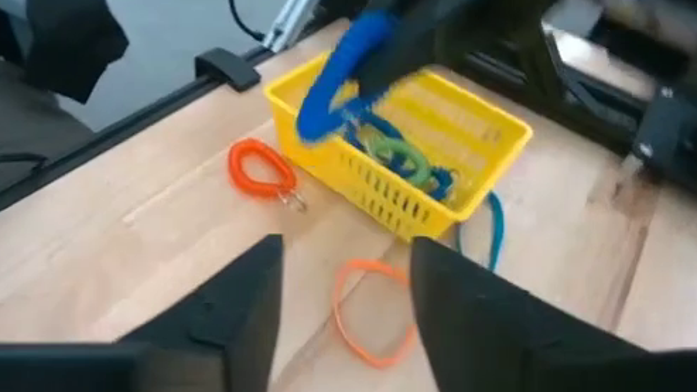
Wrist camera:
**Give the horizontal offset in the image from the fingertips to the yellow tray at pixel (x=471, y=137).
[a] right: 0.105 m
[b] left: 0.105 m**
[a] right: 0.105 m

**How far is the yellow tray at pixel (x=471, y=137) beyond where the jaws currently end, along the gripper axis?
[a] 0.141 m
[b] 0.088 m
[c] 0.362 m
[d] 0.226 m**
[d] 0.226 m

